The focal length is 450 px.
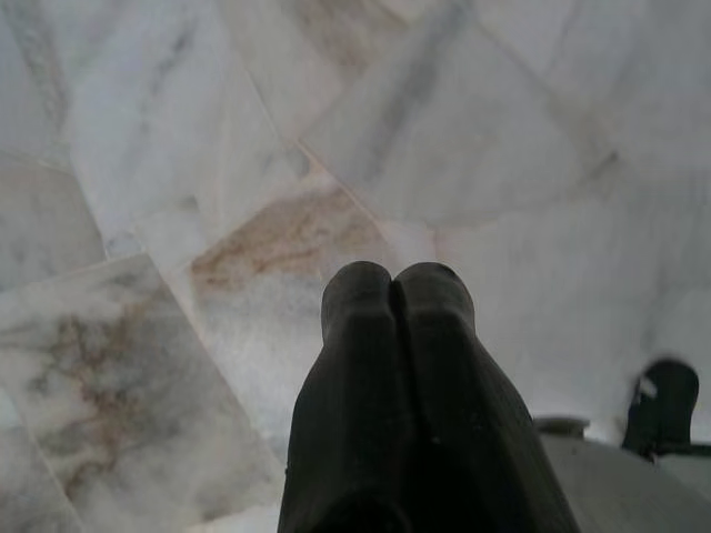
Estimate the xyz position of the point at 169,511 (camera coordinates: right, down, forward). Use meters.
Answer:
(-0.284, 0.369, 0.672)

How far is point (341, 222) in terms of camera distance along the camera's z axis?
0.66m

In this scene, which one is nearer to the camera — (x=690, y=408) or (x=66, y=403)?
(x=690, y=408)

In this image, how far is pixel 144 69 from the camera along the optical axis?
0.69 metres

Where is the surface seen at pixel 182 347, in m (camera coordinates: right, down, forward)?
(-0.264, 0.121, 0.674)

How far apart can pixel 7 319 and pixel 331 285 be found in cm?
81.3

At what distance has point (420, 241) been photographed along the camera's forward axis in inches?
25.35

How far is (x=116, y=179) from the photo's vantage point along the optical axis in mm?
686

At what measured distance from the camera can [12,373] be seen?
0.70m

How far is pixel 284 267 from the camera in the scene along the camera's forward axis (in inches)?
26.08

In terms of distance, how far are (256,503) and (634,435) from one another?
0.54 metres

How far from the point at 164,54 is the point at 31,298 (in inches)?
16.92

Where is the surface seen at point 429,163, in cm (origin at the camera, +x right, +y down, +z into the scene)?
(10.2, -14.8, 64.4)

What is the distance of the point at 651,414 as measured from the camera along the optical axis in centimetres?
58.8

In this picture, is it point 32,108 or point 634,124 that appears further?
point 32,108

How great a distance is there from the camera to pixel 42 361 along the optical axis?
0.69m

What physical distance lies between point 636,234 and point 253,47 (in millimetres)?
612

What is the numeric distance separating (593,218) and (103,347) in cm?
74.4

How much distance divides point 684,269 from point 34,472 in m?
1.00

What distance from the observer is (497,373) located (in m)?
0.07

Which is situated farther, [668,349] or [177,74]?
[177,74]
